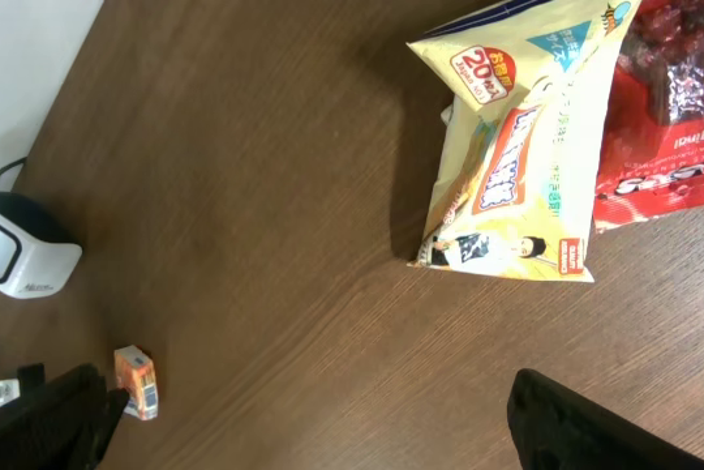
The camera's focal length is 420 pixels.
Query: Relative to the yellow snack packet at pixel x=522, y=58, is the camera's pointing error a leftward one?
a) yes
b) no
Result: a)
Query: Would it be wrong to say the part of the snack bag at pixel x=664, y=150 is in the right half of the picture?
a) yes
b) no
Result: b)
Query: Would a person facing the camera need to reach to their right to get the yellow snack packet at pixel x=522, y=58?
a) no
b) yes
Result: a)
